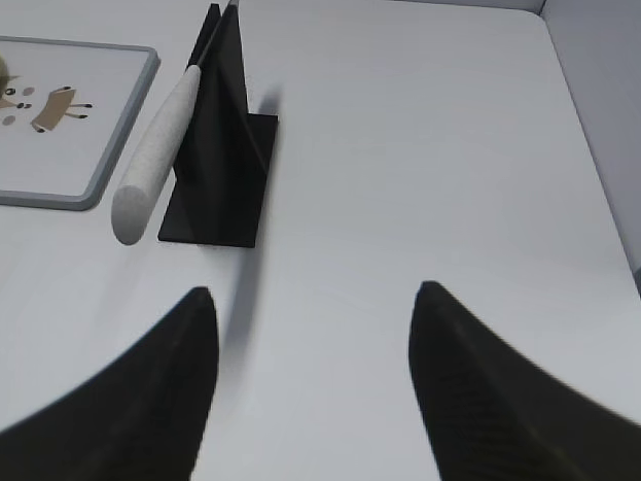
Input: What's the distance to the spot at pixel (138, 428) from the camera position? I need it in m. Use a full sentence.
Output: The estimated depth of the spot at pixel (138, 428) from the camera is 0.071 metres.
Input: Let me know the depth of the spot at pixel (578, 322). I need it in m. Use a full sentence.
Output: From the lens, the spot at pixel (578, 322) is about 0.385 metres away.
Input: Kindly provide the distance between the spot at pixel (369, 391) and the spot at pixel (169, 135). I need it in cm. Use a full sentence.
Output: The Euclidean distance from the spot at pixel (369, 391) to the spot at pixel (169, 135) measures 21.2 centimetres.
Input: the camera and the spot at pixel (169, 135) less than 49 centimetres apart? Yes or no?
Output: Yes.
